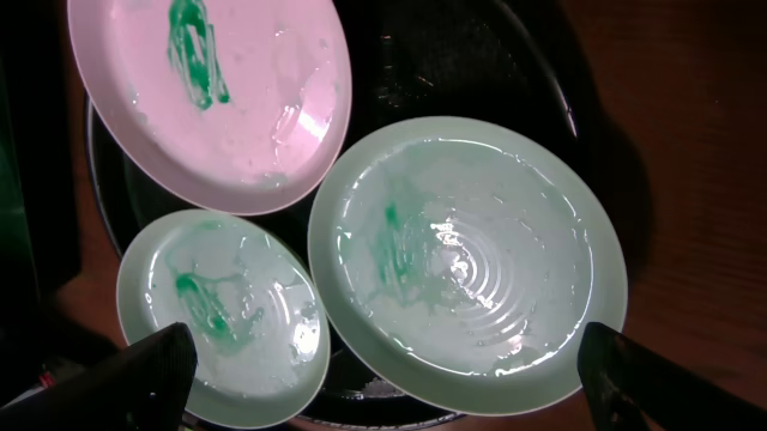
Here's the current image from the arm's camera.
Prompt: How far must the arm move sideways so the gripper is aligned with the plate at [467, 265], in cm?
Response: 5.3 to the right

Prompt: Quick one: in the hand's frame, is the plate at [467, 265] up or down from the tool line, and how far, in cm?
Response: 5.7 down

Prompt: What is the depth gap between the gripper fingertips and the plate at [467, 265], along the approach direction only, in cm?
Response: 13.3

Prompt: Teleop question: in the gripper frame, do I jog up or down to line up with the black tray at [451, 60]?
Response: up

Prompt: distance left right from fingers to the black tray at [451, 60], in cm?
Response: 3.8 to the right

